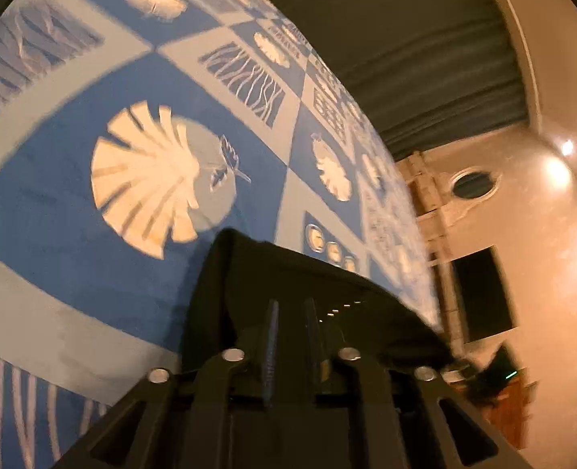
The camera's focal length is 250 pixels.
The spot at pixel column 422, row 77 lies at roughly 218 cm from the camera.
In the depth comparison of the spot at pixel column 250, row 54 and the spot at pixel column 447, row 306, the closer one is the spot at pixel column 250, row 54.
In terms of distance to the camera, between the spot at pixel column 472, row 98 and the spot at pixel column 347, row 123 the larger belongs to the spot at pixel column 472, row 98.
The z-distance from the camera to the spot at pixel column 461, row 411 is 4 cm.
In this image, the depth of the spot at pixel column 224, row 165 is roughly 21 cm.
